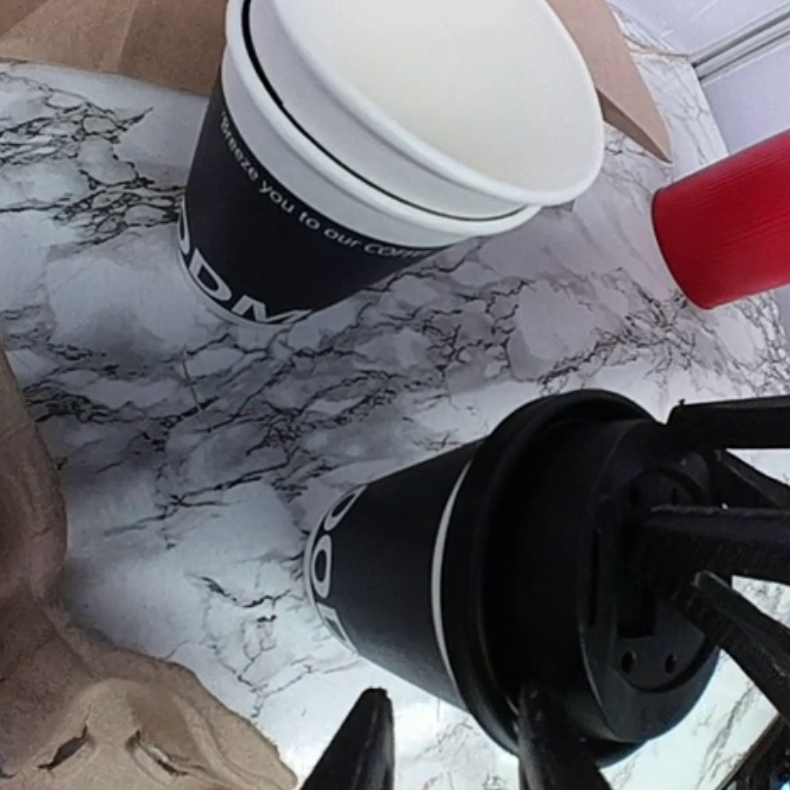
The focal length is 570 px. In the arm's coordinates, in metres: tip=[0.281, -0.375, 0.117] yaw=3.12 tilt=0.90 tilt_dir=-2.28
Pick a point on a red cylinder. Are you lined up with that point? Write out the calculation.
Red cylinder: pixel (765, 220)
Where the gripper would land if lowered straight down: (259, 631)
Error right in the picture ≈ 0.285 m
Error up in the picture ≈ 0.225 m
Picture right, in the arm's axes = (cos(yaw), sin(yaw)) = (cos(3.12), sin(3.12)) = (-1.000, 0.022)
Picture up, in the arm's axes = (-sin(yaw), cos(yaw)) = (-0.022, -1.000)
Move = error right × picture right + error up × picture up = 0.285 × (-1.000, 0.022) + 0.225 × (-0.022, -1.000) = (-0.290, -0.219) m
New position = tip + move = (0.281, -0.375) + (-0.290, -0.219) = (-0.009, -0.594) m
Distance to move = √((-0.290)² + (-0.219)²) = 0.363 m
Lined up (within 0.02 m)? 0.363 ≥ 0.02, so no
